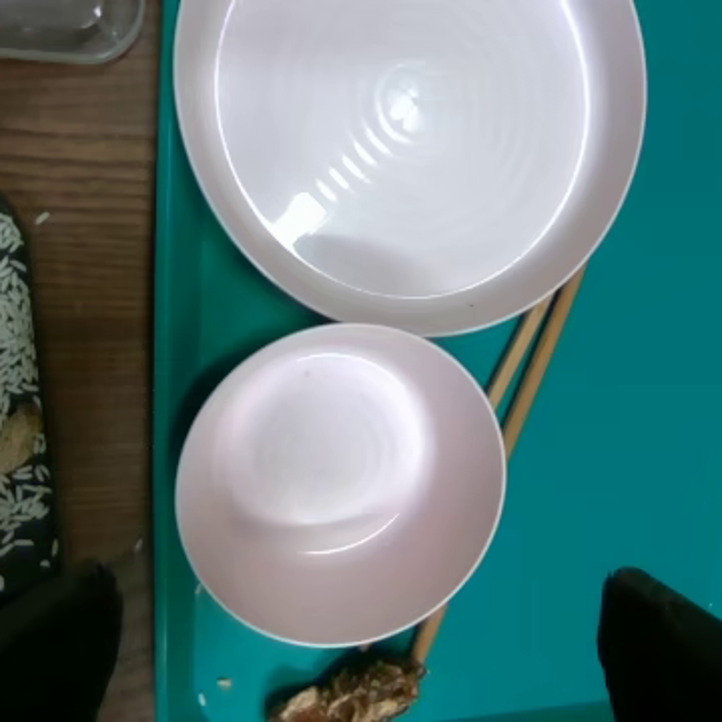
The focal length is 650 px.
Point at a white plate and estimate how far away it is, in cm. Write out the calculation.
Position in the image: (412, 129)
Edges: (193, 167), (634, 167)
Size in the image = 634 - 193 = 441 px
Physical size ≈ 17.5 cm
Distance from the camera = focal length × physical size / size in the image = 650 × 17.5 / 441 = 25.8 cm
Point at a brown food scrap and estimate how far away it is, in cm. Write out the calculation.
Position in the image: (11, 452)
Edges: (1, 472), (34, 405)
Size in the image = √((34 - 1)² + (472 - 405)²) = 75 px
Physical size ≈ 2.8 cm
Distance from the camera = focal length × physical size / size in the image = 650 × 2.8 / 75 = 24.3 cm
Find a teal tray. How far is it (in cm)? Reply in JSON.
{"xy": [652, 460], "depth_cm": 31.7}
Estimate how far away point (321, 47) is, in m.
0.246
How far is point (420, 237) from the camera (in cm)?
26.7
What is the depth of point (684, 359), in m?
0.313
